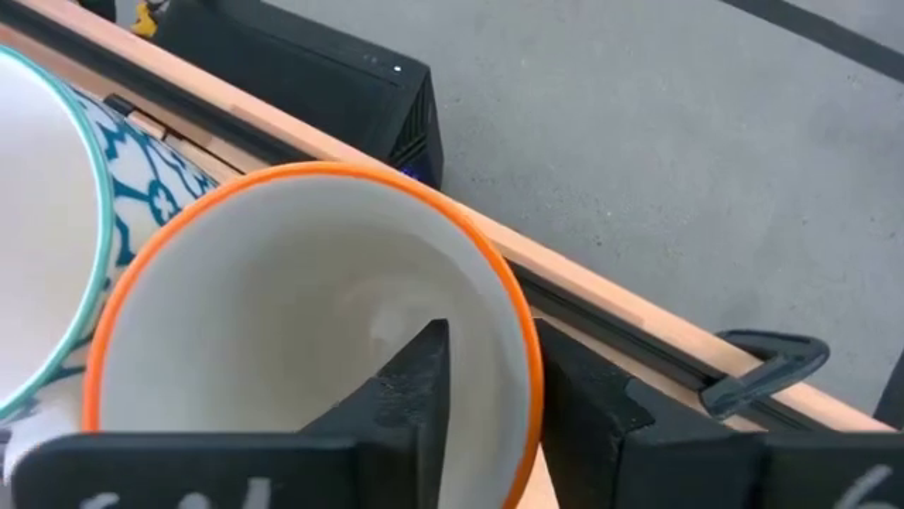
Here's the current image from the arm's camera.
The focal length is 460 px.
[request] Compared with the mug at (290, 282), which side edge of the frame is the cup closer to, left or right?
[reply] left
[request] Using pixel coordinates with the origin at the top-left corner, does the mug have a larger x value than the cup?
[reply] yes
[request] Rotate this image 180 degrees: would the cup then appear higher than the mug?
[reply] no
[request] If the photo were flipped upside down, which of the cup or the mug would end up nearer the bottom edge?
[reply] the cup
